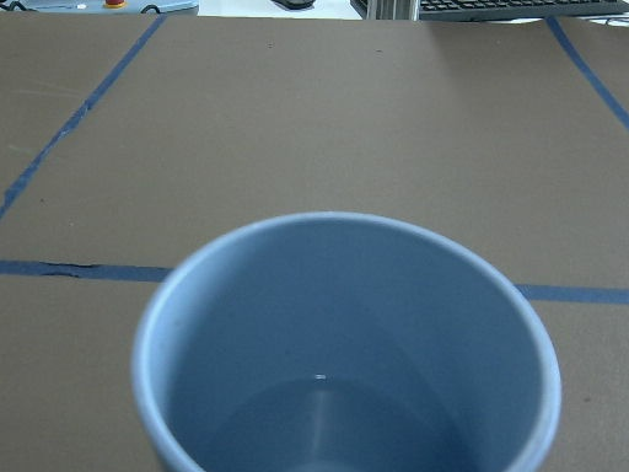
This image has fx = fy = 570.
Query: For this photo, is the surface at (447,216) or the surface at (530,78) closer to the camera? Answer in a sentence.
Result: That's the surface at (447,216).
